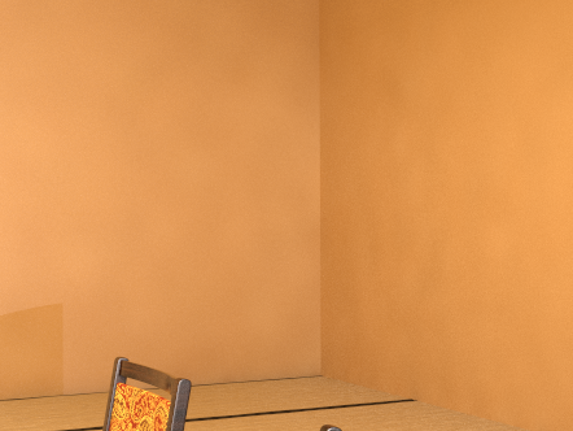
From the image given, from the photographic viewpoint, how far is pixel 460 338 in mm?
5288

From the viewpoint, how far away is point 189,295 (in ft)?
20.2

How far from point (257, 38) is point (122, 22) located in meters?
0.77

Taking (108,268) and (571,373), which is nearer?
(571,373)

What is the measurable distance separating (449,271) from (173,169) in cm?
163

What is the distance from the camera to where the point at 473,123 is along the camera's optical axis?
520 centimetres

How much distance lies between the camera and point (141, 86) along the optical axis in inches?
238

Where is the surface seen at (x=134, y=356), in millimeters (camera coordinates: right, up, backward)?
(-804, -743, -6022)

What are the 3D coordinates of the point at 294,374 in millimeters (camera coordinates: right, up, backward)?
(47, -896, -6442)

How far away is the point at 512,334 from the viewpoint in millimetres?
4941

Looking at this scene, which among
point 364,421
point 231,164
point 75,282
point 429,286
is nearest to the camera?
point 364,421

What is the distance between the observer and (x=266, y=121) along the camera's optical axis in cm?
637

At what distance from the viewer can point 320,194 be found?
6.51 meters

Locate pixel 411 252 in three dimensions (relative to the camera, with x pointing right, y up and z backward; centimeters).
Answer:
(61, -18, -566)

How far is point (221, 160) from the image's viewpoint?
20.5 ft

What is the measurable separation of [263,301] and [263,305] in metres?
0.02

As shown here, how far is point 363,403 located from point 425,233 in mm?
877

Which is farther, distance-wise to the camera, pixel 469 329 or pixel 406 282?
pixel 406 282

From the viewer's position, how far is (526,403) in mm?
4853

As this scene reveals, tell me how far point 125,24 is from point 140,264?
124 centimetres

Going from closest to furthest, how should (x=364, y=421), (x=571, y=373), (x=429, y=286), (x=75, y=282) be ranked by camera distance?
(x=571, y=373)
(x=364, y=421)
(x=429, y=286)
(x=75, y=282)

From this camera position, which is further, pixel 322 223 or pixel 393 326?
pixel 322 223

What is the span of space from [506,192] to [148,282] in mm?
2040
